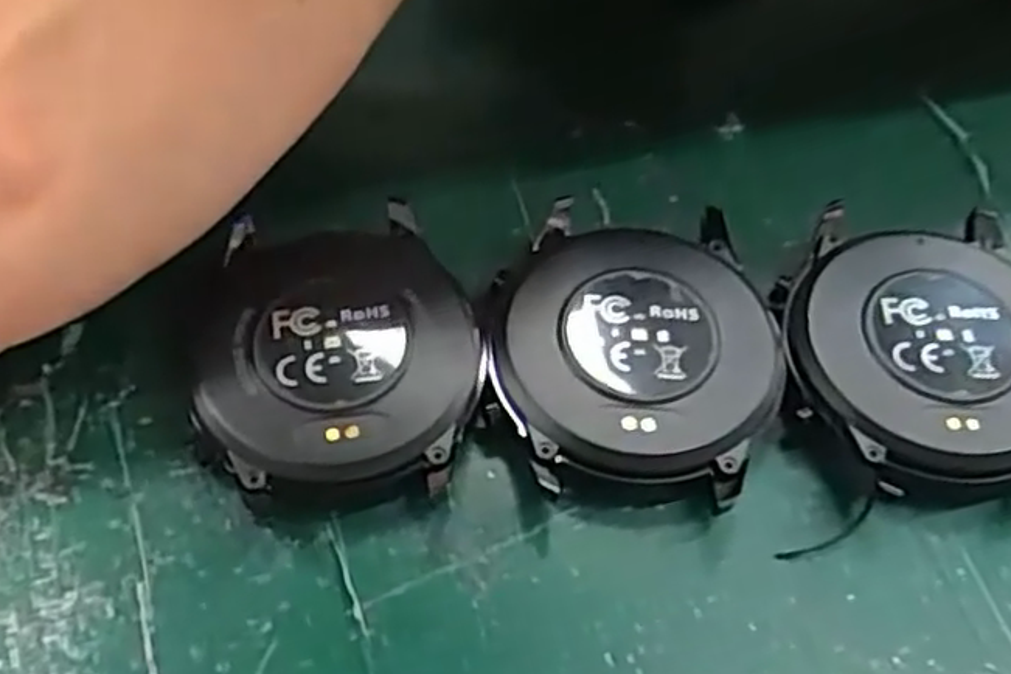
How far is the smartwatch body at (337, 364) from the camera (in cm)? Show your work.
Edges: (387, 201), (387, 479)
True size ≈ 4.3 cm
Size in the image = 479 - 201 = 278 px
Focal length ≈ 980 px
Depth = focal length · true size / size in the image = 980 · 4.3 / 278 = 15.2 cm
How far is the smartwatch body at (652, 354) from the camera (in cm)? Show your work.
Edges: (715, 207), (715, 512)
True size ≈ 4.8 cm
Size in the image = 512 - 207 = 305 px
Depth = focal length · true size / size in the image = 980 · 4.8 / 305 = 15.4 cm
